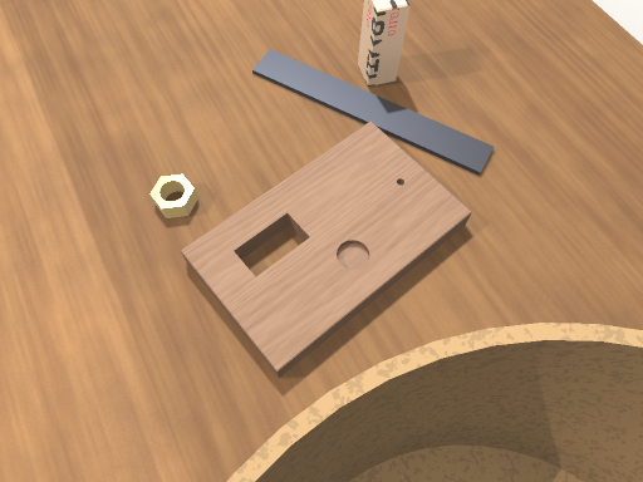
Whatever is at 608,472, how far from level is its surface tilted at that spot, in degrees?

80 deg

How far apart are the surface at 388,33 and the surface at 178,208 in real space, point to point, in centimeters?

14.3 cm

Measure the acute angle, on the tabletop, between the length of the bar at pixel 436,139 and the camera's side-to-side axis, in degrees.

30 deg

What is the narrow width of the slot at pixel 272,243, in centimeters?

1.7 cm

